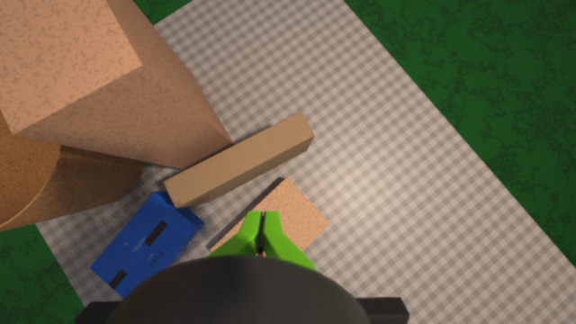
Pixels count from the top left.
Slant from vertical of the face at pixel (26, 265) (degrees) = 90 deg
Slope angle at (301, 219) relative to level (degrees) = 0 deg
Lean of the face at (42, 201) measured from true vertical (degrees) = 5 deg
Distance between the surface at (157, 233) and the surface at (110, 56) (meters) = 0.227m
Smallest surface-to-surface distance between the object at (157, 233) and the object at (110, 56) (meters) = 0.044m
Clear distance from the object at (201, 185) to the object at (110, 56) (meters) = 0.022m
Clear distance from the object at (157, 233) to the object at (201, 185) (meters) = 0.023m
